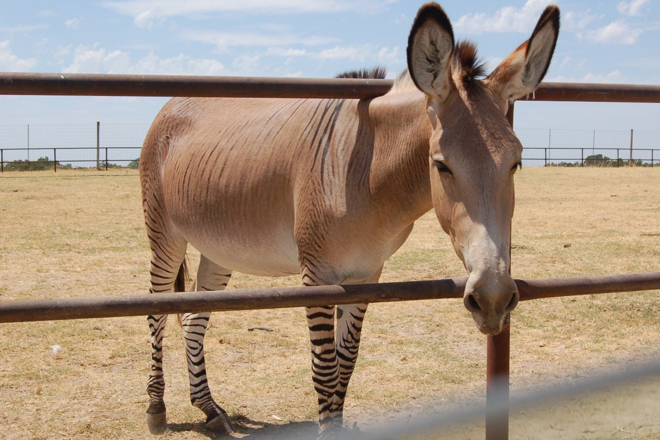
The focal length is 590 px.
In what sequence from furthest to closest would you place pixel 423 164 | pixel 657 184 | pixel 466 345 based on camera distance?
1. pixel 657 184
2. pixel 466 345
3. pixel 423 164

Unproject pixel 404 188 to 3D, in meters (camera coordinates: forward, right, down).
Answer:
(3.26, 0.41, -0.18)

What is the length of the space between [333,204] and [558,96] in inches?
52.4

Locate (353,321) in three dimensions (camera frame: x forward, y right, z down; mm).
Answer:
(3994, 162, 689)

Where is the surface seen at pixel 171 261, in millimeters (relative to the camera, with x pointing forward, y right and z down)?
(4914, -1317, 342)

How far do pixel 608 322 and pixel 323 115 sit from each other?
4836 mm

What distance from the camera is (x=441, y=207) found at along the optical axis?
8.70 ft

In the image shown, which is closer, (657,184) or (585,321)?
(585,321)

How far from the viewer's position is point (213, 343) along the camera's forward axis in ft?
20.9

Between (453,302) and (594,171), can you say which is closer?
(453,302)

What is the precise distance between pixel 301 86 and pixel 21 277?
25.5 feet

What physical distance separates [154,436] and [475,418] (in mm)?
3581

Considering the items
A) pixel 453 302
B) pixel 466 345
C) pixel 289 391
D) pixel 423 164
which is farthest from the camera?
pixel 453 302

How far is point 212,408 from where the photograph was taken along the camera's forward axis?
15.1 ft

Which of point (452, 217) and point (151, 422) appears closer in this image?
point (452, 217)

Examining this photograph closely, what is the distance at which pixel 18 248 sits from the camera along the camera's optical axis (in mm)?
10844

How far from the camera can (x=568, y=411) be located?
2992 mm

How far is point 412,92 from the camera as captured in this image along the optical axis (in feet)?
10.8

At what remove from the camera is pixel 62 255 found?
1032 cm

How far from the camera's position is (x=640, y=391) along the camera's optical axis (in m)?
2.63

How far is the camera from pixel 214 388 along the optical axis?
5.27 m

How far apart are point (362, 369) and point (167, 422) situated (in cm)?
184

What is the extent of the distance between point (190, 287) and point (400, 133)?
3.15 metres
